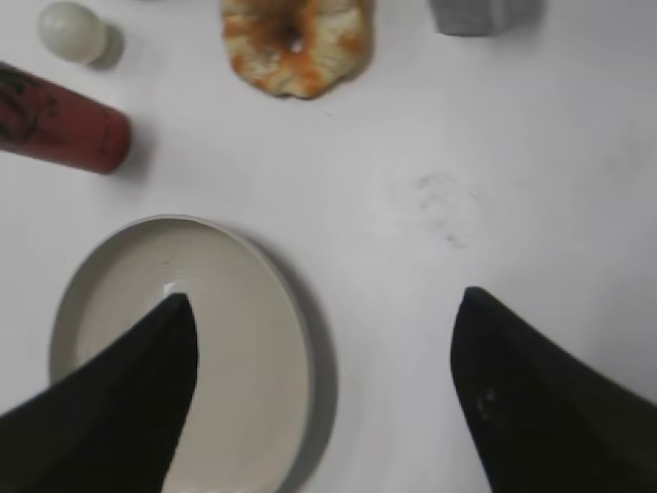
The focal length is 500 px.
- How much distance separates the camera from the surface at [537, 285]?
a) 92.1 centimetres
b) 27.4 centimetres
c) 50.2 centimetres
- b
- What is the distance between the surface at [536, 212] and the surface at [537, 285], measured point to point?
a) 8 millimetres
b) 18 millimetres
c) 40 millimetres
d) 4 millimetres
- c
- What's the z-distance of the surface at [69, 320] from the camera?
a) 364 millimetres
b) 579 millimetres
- a
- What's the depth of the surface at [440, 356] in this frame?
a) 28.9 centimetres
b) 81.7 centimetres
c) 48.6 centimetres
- a
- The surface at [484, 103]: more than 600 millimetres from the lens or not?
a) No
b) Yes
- a
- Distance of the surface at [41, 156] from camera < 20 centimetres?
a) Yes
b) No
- b
